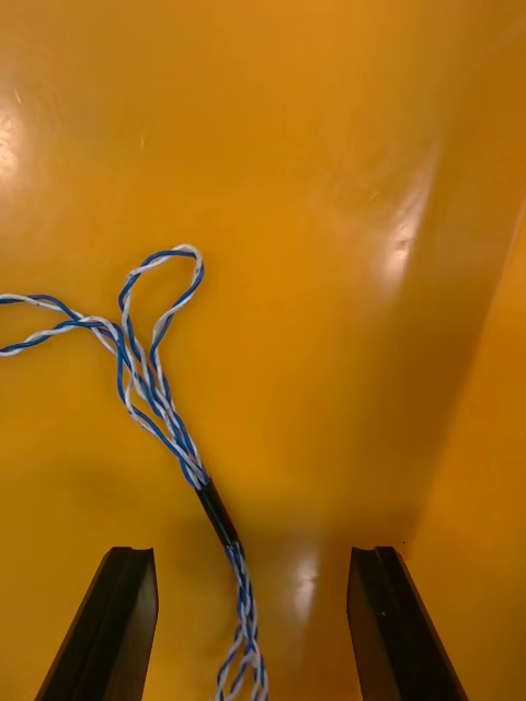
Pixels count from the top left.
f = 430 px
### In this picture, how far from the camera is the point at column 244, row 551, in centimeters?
12.4 cm.

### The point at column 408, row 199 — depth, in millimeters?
109 mm.

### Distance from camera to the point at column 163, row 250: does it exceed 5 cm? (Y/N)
Y.

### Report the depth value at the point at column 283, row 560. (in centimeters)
12.6 cm.

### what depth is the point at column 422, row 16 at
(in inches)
4.0 in.

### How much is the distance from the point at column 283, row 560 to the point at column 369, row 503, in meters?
0.030 m.

